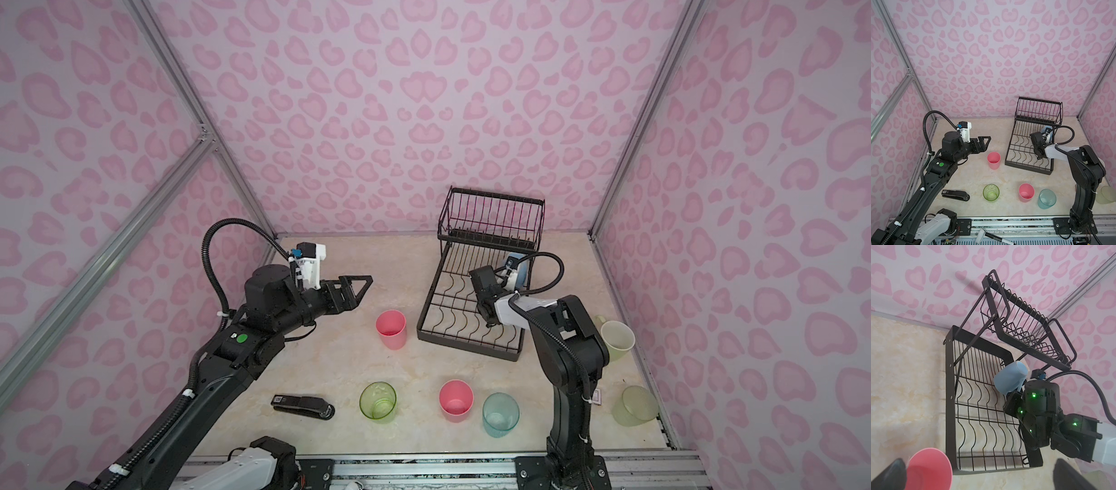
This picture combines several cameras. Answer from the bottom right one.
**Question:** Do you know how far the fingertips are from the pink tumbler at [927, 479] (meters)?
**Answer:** I'd put it at 0.27 meters.

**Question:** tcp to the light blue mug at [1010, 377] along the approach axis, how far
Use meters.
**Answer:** About 0.41 meters.

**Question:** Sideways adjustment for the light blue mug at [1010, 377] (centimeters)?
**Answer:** 10 centimeters to the right.

